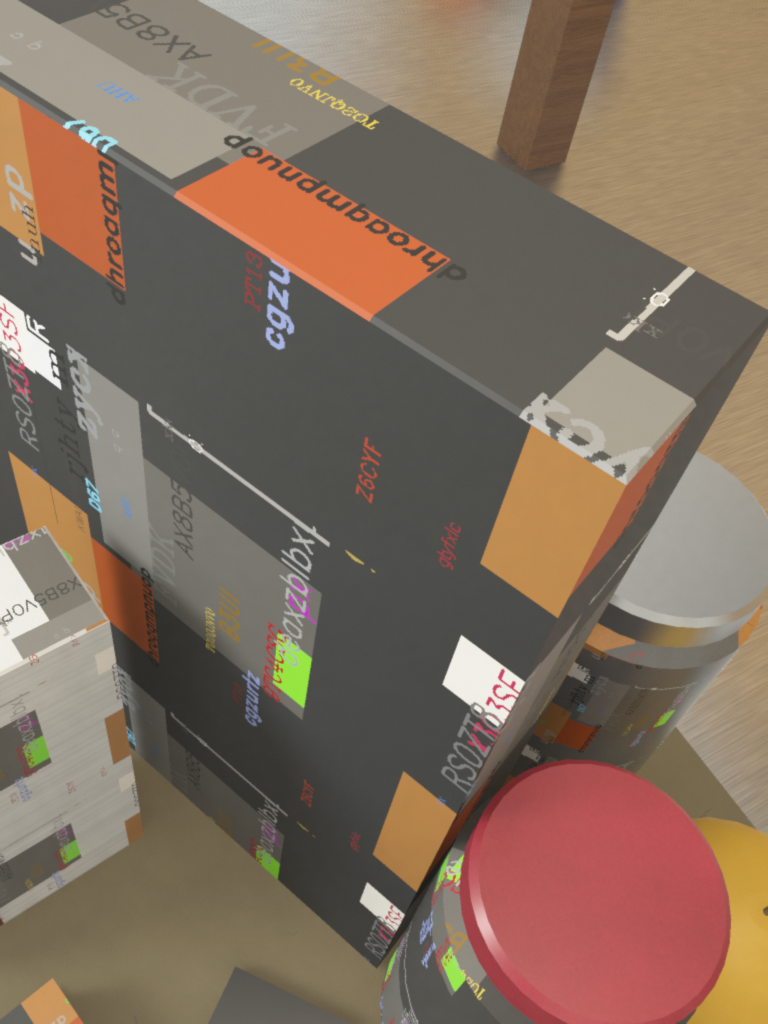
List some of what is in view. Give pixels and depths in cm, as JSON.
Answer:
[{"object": "jar", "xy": [566, 909], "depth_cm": 22.5}]

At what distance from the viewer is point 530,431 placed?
14.2cm

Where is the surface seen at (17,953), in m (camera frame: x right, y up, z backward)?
(-0.127, -0.153, -0.334)

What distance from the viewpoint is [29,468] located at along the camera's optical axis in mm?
279

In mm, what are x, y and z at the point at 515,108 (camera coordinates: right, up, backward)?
(250, 767, -1828)

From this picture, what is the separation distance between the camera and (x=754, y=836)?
0.324 m

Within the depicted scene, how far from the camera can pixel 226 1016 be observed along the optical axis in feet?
1.072

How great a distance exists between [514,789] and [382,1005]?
0.448ft

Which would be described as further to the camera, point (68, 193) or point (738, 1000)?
point (738, 1000)

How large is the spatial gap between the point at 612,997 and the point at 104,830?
7.59 inches

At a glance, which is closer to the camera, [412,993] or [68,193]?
[68,193]

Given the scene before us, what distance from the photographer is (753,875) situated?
12.14 inches

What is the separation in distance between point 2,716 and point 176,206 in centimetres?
14.6

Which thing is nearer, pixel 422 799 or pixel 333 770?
pixel 422 799

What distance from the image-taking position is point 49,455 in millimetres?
264

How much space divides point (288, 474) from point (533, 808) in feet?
0.362

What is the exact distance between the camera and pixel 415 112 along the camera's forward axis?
6.400ft

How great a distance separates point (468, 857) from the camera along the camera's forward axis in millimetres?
233
